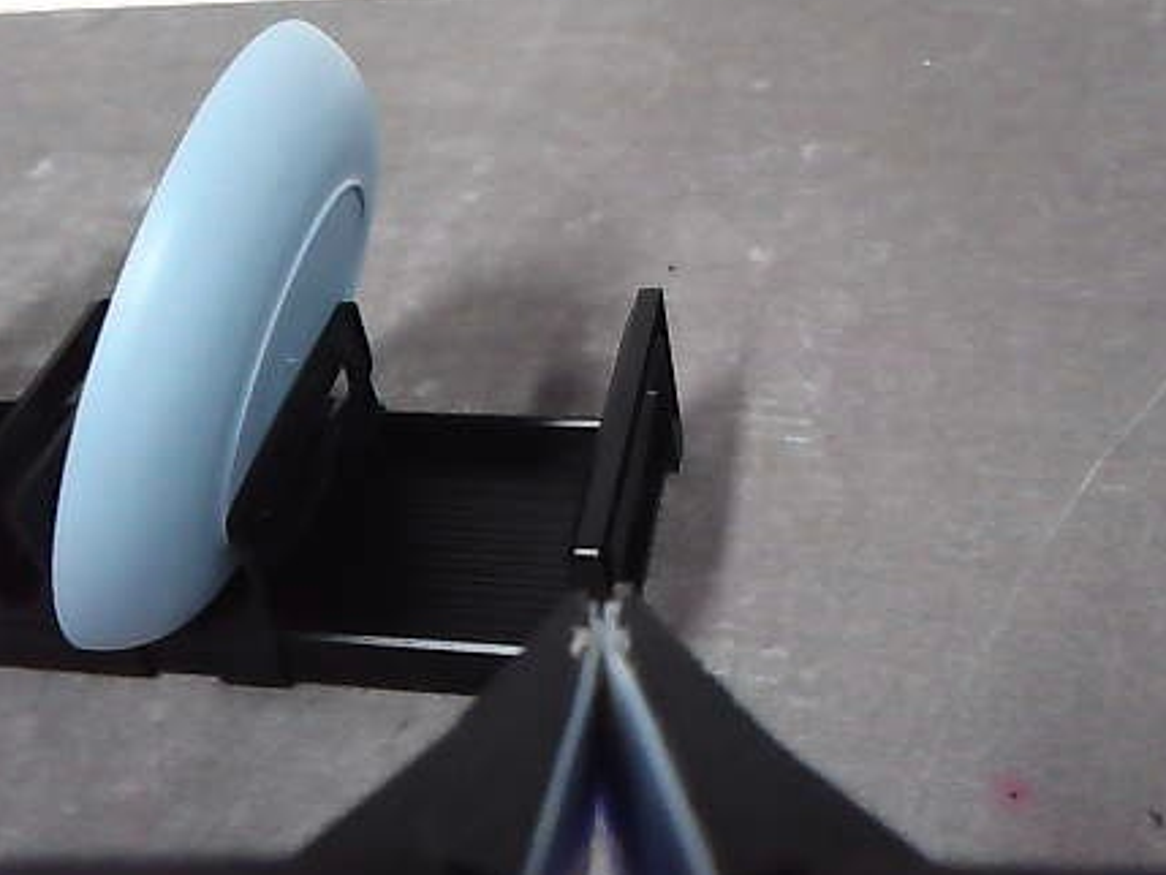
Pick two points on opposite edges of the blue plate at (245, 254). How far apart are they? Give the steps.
True size ≈ 18.0 cm
Edges: (81, 644), (336, 47)
Apparent size = √((336 − 81)² + (644 − 47)²) = 649 px
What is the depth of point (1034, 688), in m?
0.367
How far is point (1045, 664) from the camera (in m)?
0.372
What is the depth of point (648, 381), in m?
0.399
